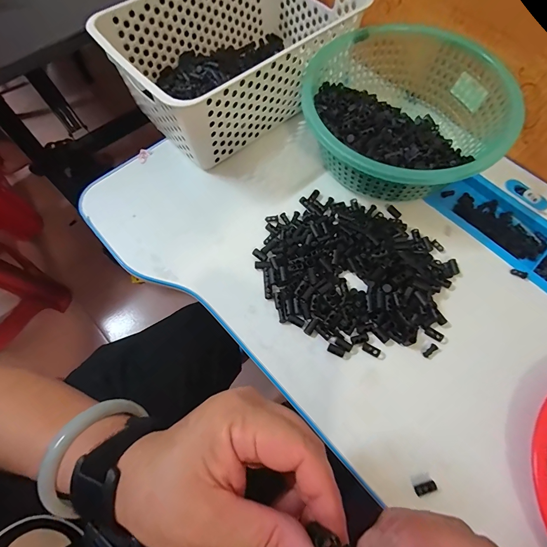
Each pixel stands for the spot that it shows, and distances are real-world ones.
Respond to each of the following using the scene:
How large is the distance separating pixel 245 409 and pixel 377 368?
0.700 feet

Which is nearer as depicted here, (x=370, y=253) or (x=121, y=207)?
(x=370, y=253)

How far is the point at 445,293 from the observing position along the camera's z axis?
36.3 centimetres

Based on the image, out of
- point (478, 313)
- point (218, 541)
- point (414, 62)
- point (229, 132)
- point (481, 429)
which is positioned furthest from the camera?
point (414, 62)

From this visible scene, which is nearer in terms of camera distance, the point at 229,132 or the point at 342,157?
the point at 342,157

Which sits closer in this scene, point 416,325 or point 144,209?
point 416,325

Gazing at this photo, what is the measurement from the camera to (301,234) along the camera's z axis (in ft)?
1.25

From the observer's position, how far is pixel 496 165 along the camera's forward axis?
1.471 ft

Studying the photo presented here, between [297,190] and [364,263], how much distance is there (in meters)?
0.13

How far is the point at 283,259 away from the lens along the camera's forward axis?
1.181 ft

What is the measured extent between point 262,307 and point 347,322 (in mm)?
94

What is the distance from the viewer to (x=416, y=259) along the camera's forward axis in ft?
1.19

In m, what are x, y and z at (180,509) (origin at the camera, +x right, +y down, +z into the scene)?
(-0.041, 0.104, 0.141)

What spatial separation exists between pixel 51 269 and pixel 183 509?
1.17m

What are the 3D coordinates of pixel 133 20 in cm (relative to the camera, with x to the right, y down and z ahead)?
(-17.9, -32.4, 41.1)

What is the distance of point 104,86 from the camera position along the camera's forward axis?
4.214 feet

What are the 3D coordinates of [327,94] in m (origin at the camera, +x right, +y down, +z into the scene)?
(0.066, -0.218, 0.390)

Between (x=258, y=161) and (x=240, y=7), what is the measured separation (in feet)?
0.88

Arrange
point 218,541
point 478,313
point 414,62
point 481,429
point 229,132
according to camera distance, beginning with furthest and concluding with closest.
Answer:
point 414,62 → point 229,132 → point 478,313 → point 481,429 → point 218,541

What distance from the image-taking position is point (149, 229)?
39.2cm

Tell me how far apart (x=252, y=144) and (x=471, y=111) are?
29.2 cm

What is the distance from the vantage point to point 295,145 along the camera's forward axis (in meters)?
0.46

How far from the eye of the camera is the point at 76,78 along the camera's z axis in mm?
1236
